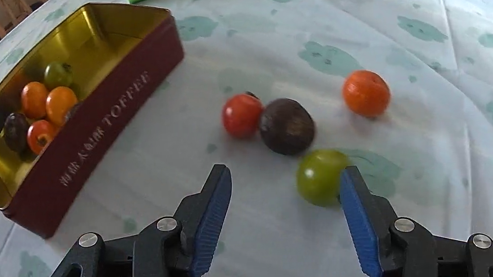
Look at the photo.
If I tell a helper to swap the small orange fruit at x=366, y=92 with the dark wrinkled fruit at x=286, y=127, in which direction would they carry the dark wrinkled fruit at x=286, y=127 across the image, right or left? Answer: right
A speaker who always confuses left and right asks for 'the left one' of the small orange fruit at x=366, y=92 and the dark wrinkled fruit at x=286, y=127 in this picture. Which do they actually want, the dark wrinkled fruit at x=286, y=127 or the small orange fruit at x=366, y=92? Answer: the small orange fruit
Sliding a ruler held flat across the picture from its bottom edge upward, which of the green tomato at x=321, y=167 or the small orange fruit at x=366, y=92 does the ruler reach first? Answer: the green tomato
Someone behind the camera has a finger on the red tomato at x=244, y=108. Should I tell them to slide it right or left to reach the green tomato at x=321, y=167? Answer: right
If you widened the canvas to add room next to the red tomato at x=244, y=108 on the side away from the green tomato at x=321, y=167, which edge would you extend, right or left? Answer: left
